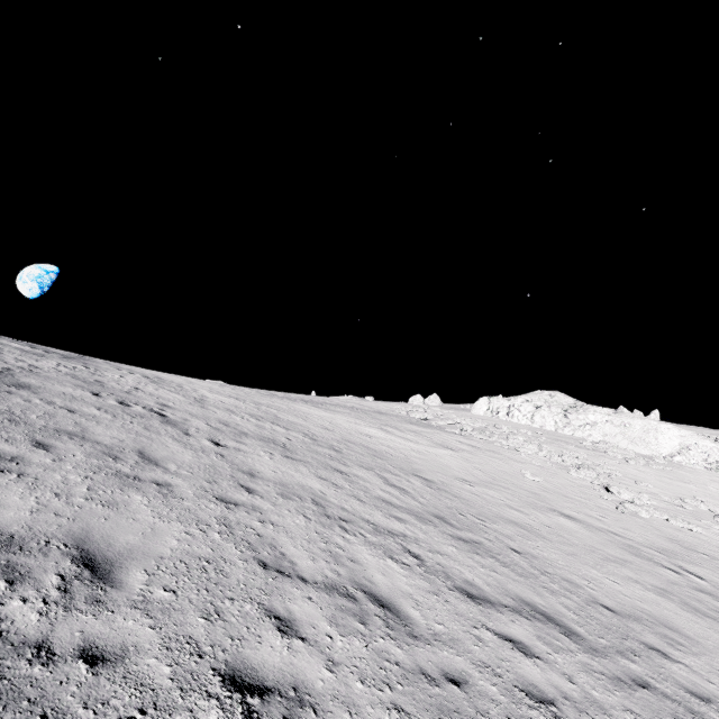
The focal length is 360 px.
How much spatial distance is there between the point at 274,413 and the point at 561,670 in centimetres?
1747

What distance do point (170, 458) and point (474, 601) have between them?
7.35 meters

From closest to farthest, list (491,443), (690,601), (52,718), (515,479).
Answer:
(52,718), (690,601), (515,479), (491,443)

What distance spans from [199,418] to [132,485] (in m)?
7.72

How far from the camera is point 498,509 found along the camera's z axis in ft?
46.2

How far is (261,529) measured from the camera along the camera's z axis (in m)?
6.73

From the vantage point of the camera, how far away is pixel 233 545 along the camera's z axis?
5.86 metres

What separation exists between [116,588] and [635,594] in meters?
12.7

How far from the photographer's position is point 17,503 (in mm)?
4906

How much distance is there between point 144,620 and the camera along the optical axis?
12.4 ft

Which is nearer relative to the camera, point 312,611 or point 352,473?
point 312,611

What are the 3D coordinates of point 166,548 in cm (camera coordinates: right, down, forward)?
(-274, 270, 512)

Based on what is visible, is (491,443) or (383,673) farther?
(491,443)

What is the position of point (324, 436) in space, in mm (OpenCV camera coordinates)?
(-1790, 3893, 18188)

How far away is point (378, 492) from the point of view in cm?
1173

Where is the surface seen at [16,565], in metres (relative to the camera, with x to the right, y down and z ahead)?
(-3.71, 2.23, 3.88)

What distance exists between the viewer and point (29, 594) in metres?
3.59

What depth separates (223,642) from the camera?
3883mm

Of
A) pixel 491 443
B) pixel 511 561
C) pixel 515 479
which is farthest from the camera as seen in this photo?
pixel 491 443

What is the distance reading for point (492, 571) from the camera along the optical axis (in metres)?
8.60

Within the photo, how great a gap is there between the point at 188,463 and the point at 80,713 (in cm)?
635

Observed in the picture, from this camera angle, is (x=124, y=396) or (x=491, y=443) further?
(x=491, y=443)

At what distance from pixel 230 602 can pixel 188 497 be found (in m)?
3.00
